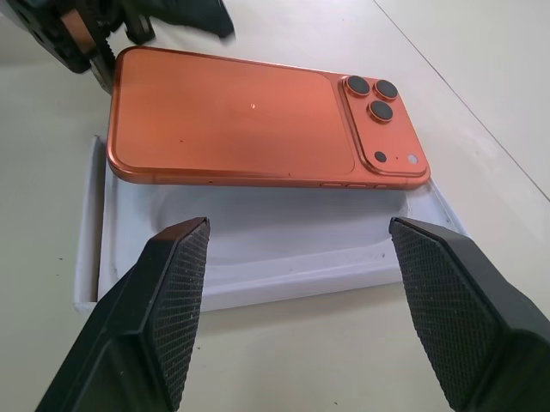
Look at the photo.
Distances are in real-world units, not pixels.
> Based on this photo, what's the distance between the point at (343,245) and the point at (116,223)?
approximately 11.5cm
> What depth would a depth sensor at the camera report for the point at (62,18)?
approximately 14.1cm
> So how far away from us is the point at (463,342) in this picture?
approximately 6.6cm
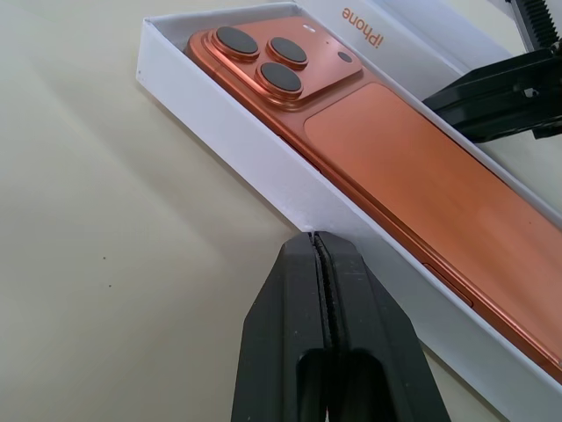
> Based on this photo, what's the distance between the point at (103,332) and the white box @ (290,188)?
approximately 5.7cm
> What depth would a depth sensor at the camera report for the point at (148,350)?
approximately 7.6cm
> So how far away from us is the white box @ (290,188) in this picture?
approximately 9.7cm
